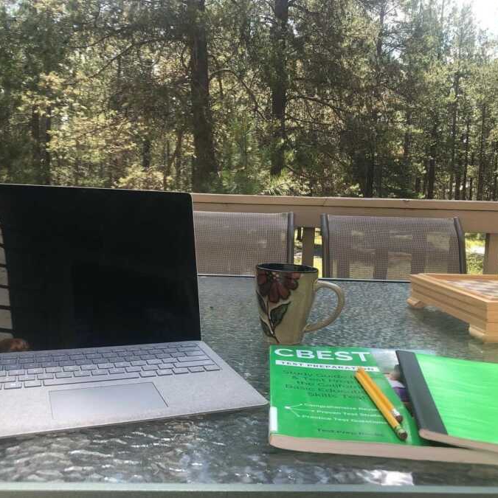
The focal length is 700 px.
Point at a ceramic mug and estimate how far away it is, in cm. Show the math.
Location: (290, 301)
Edge pixels: (285, 264), (296, 343)
Span in pixels = √((296 - 285)² + (343 - 264)²) = 80 px
Real span ≈ 10.4 cm
Distance = focal length × real span / span in pixels = 700 × 10.4 / 80 = 91.0 cm
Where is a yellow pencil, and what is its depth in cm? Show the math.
Location: (381, 407)
Edge pixels: (356, 372), (405, 439)
Span in pixels = √((405 - 356)² + (439 - 372)²) = 83 px
Real span ≈ 7.9 cm
Distance = focal length × real span / span in pixels = 700 × 7.9 / 83 = 66.6 cm
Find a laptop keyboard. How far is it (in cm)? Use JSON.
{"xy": [79, 367], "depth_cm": 78.1}
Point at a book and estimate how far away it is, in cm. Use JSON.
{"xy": [346, 410], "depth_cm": 67.5}
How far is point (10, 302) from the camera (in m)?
0.842
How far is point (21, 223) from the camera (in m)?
0.860
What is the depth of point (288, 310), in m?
0.915
